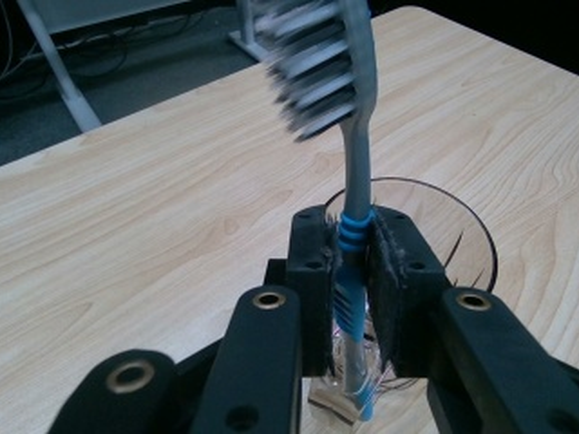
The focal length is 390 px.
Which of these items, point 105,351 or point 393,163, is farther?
point 393,163

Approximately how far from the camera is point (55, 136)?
1.371m

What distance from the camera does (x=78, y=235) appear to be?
293 mm

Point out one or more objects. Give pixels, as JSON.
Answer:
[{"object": "toothbrush", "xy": [351, 190]}]

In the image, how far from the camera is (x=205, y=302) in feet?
0.844

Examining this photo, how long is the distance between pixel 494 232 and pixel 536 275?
0.042 meters

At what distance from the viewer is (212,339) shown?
241mm

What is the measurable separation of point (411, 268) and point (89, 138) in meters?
0.361

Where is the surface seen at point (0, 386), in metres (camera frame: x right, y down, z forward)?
(-0.162, 0.096, 0.227)

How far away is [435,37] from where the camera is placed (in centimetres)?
48.2

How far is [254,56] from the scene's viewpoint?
167.4cm

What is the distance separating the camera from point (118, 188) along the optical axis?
32.2cm

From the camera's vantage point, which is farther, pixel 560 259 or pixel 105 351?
pixel 560 259

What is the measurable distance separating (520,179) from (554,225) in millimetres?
50

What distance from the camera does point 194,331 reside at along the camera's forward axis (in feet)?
0.804

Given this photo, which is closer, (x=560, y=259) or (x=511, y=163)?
(x=560, y=259)

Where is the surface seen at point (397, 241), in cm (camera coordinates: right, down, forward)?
(2.4, 0.5, 8.7)
